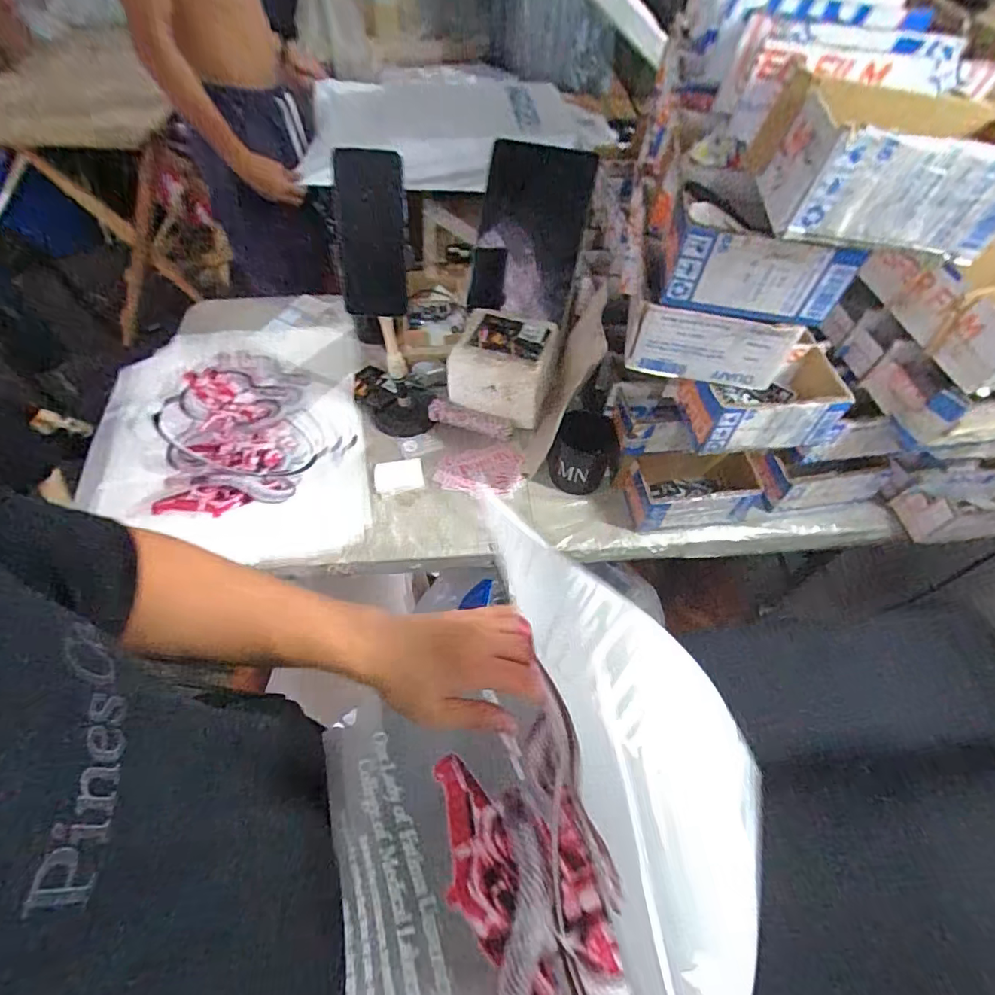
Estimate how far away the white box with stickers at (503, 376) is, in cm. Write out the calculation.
Edge pixels: (549, 322), (512, 427)
Physical size: about 17.4 cm
Size in the image = sqrt((549 - 512)^2 + (427 - 322)^2) = 111 px
Focal length: about 510 px
Distance = focal length * physical size / size in the image = 510 * 17.4 / 111 = 79.9 cm
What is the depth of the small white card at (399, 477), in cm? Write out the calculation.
Edge pixels: (373, 481), (423, 473)
Physical size: about 7.6 cm
Size in the image = sqrt((423 - 373)^2 + (481 - 473)^2) = 51 px
Distance = focal length * physical size / size in the image = 510 * 7.6 / 51 = 76.0 cm
